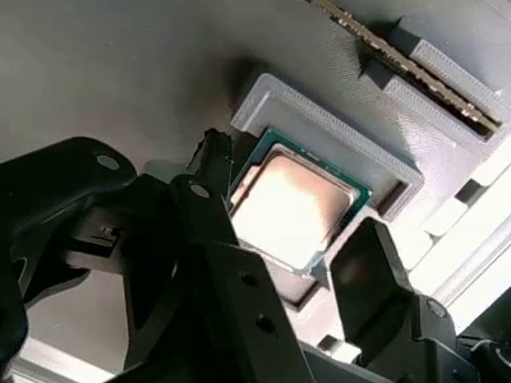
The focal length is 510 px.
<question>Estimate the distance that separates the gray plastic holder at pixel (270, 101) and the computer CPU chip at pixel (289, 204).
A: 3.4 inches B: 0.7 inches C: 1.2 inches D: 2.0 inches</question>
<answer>C</answer>
